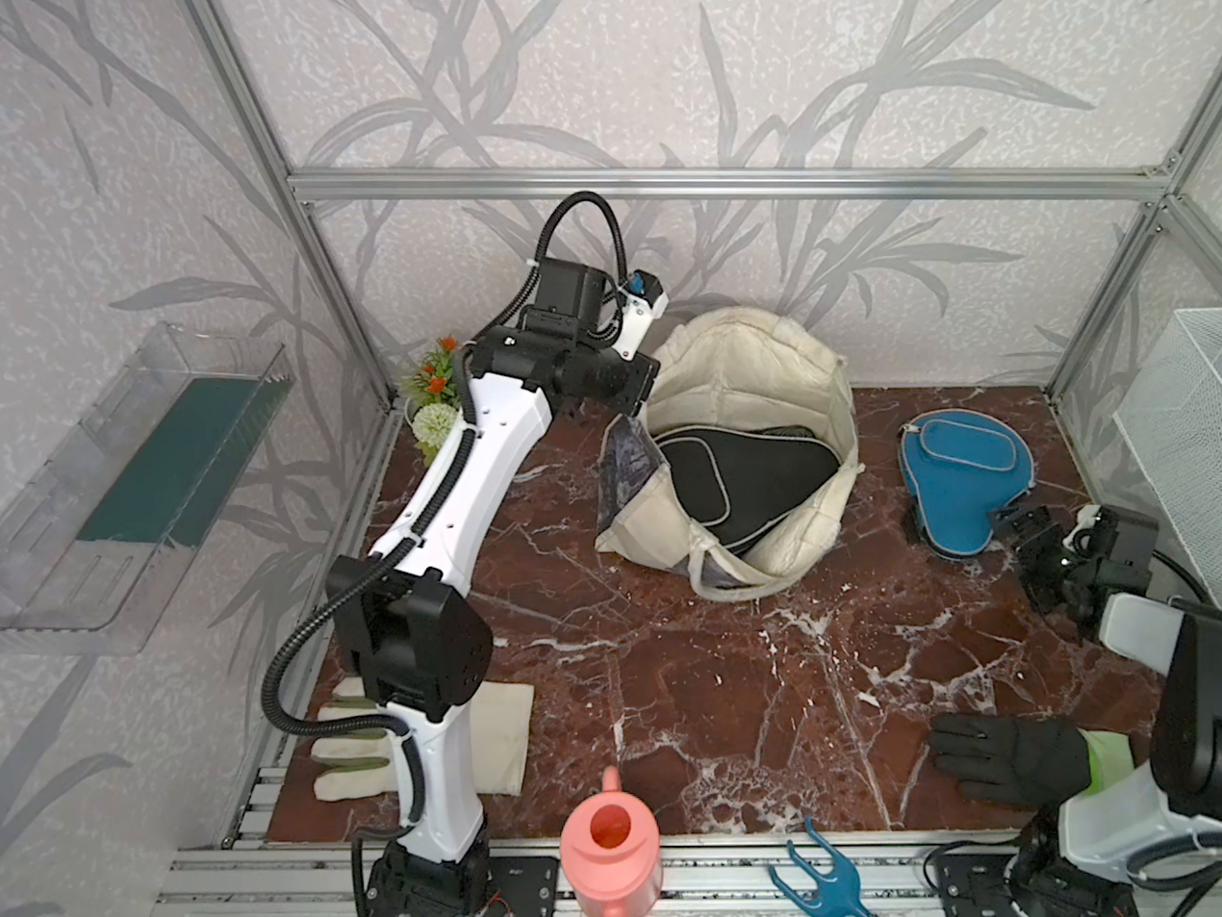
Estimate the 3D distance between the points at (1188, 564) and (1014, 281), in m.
0.514
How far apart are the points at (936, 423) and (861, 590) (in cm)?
31.4
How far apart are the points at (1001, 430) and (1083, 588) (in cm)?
43.3
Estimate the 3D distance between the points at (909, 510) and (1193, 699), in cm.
59.6
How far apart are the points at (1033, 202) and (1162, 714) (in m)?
0.766
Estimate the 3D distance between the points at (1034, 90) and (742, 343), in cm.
48.2
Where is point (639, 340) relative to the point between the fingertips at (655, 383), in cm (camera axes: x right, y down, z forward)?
-1.2, -3.7, -9.9
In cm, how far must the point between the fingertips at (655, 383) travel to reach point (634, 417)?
11.2
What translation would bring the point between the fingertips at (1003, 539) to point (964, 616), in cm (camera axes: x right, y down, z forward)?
-5.2, 10.5, 0.0
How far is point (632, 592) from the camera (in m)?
0.988
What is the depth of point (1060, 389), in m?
1.247
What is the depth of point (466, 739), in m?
0.615
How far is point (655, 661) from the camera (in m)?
0.927
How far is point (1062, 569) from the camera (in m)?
0.820
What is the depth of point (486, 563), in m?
1.020
